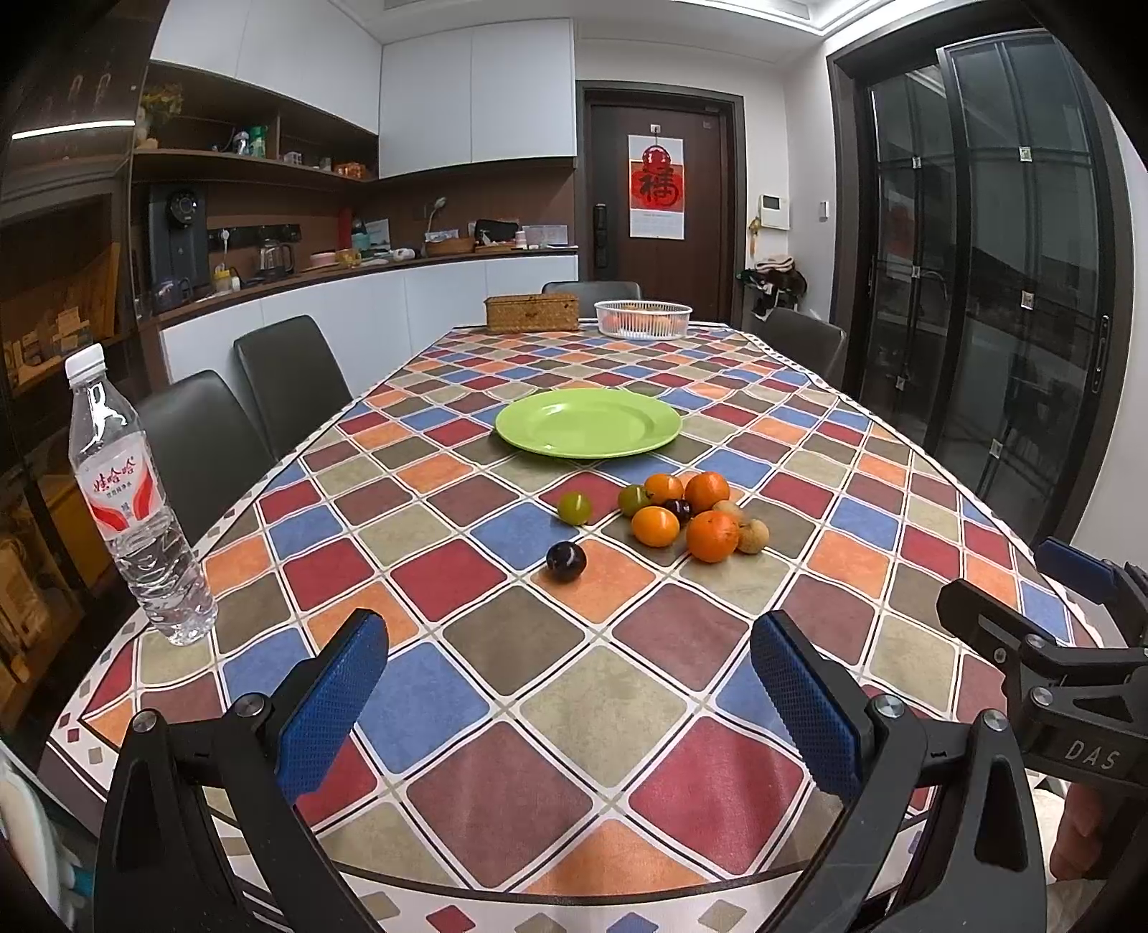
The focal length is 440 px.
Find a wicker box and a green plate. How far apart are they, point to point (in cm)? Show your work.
Wicker box: pixel (508, 312), depth ≈ 112.0 cm
Green plate: pixel (567, 423), depth ≈ 54.4 cm
Offset in the image plane ≈ 42.5 cm
Depth offset = 112.0 - 54.4 = 57.6 cm
Straight-line distance = √(offset in the image plane² + depth offset²) = √(42.5² + 57.6²) = 71.6 cm
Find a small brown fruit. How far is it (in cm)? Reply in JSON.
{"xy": [755, 536], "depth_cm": 31.2}
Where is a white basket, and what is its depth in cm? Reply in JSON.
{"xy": [619, 319], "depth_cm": 103.2}
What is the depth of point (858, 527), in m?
0.346
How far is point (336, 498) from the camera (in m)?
0.407
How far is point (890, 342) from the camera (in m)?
1.519
